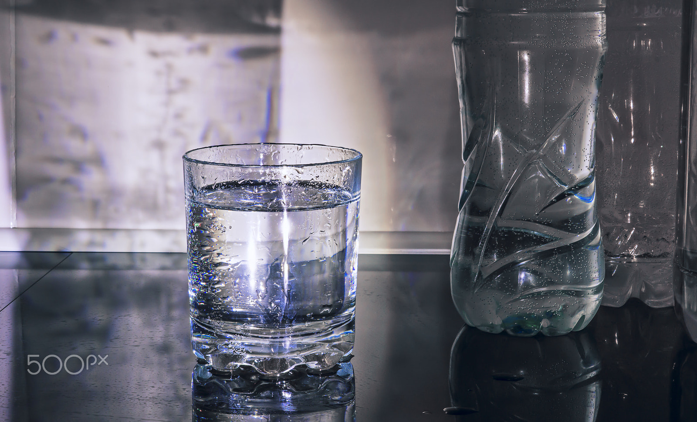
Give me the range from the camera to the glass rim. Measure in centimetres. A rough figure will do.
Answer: 47
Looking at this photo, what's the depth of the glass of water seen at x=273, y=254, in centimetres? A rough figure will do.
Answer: 47
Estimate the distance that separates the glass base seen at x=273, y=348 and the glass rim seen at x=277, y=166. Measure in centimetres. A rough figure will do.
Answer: 8
